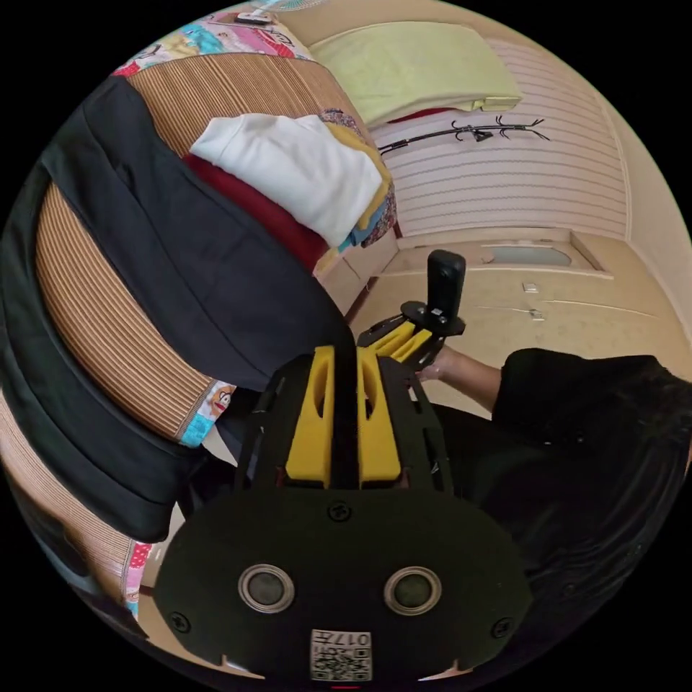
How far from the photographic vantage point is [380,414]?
83 mm

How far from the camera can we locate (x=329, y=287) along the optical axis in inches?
55.17

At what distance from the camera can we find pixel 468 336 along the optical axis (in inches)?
40.88

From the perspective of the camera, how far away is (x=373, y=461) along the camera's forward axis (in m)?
0.066

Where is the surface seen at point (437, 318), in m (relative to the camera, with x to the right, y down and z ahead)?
(0.111, -0.045, 0.240)

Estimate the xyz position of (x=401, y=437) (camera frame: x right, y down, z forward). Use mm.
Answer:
(20, 32, 73)

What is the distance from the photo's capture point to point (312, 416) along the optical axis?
0.081 m

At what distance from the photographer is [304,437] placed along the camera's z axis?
73 millimetres

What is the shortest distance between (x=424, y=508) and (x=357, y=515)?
19 millimetres

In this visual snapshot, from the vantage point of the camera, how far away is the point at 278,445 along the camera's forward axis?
2.71 inches

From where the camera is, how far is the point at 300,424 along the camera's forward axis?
7.7 cm

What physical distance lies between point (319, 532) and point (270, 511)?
0.015 m

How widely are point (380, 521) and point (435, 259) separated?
24.0cm

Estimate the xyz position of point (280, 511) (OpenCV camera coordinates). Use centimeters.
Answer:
(-1.9, 4.3, 4.4)

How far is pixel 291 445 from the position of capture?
0.228 feet

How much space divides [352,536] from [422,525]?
0.019 meters

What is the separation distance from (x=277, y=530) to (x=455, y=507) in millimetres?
50
